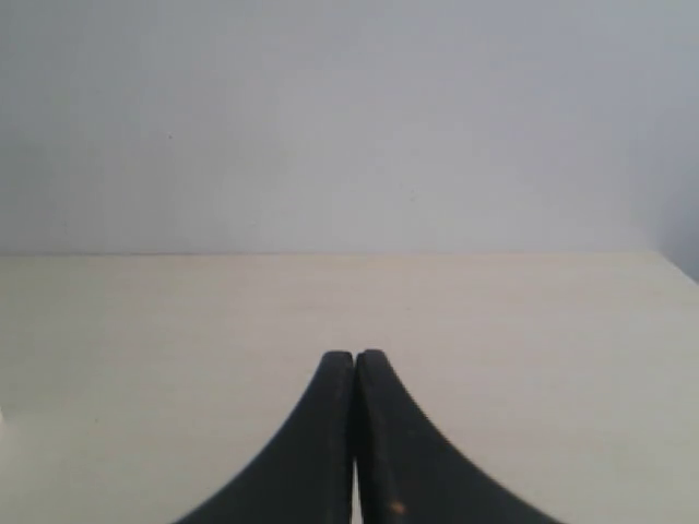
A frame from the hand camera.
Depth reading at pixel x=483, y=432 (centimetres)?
The depth is 43 cm.
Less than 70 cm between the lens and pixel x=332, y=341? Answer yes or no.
Yes.
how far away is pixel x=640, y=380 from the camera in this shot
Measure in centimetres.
49 cm or so.
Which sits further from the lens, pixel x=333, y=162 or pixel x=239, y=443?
That would be pixel x=333, y=162.
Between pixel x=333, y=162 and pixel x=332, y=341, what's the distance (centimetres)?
Around 25 cm.
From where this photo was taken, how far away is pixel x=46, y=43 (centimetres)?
It's about 62 cm away.
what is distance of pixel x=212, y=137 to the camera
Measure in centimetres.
I'd estimate 67 cm.
